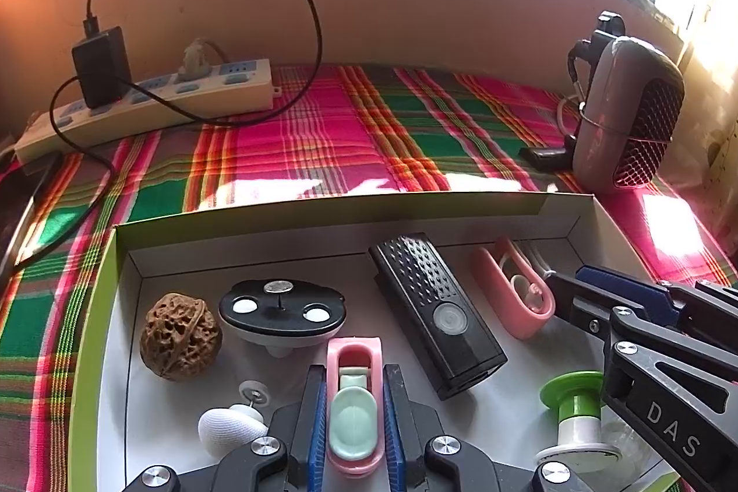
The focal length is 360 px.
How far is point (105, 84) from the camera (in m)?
0.217
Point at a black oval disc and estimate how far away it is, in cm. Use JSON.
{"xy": [284, 309], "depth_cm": 12.4}
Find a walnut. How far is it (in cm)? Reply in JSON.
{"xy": [181, 335], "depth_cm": 11.0}
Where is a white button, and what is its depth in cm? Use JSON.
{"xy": [230, 425], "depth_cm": 9.3}
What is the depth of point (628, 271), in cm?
14.5
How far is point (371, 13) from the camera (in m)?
0.310
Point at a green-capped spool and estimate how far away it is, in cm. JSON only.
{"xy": [574, 408], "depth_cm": 10.6}
